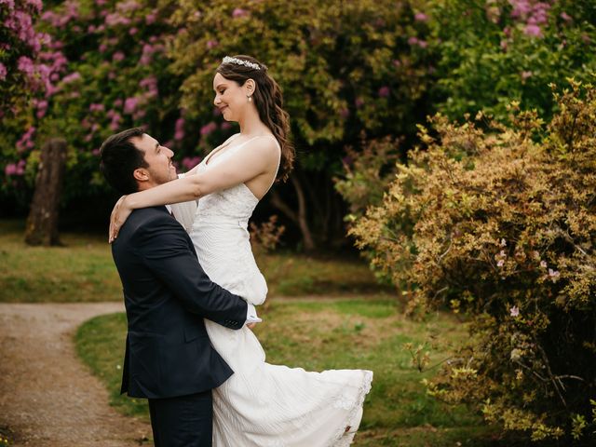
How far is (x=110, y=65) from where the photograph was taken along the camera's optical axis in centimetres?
1695

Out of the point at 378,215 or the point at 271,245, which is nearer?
the point at 378,215

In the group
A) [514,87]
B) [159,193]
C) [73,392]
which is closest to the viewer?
[159,193]

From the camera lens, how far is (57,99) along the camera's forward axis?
17.2m

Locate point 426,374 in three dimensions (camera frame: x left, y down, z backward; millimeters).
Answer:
(-1209, 1429, -7457)

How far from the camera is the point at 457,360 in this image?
536cm

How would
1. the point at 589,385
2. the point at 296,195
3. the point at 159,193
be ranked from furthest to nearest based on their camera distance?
the point at 296,195, the point at 589,385, the point at 159,193

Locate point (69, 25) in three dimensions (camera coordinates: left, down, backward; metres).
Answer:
(5.18, -4.49, -17.91)

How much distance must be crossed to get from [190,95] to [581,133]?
933 centimetres

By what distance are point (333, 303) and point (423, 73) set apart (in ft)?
15.4

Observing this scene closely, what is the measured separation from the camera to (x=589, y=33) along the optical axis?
7598 mm

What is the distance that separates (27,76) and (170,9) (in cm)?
853

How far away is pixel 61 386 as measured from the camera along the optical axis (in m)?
7.34

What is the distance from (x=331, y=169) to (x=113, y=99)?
17.6 feet

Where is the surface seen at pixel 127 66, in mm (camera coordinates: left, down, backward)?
(3665, -3365, -16938)

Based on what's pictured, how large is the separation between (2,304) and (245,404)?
25.5 ft

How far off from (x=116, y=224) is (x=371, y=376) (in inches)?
55.2

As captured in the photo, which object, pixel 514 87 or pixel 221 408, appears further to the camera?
pixel 514 87

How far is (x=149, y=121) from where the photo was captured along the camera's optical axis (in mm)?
16391

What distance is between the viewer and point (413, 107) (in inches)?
564

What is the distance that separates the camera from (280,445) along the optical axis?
361 centimetres

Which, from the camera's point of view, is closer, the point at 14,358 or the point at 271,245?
the point at 14,358

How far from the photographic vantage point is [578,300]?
4570 millimetres
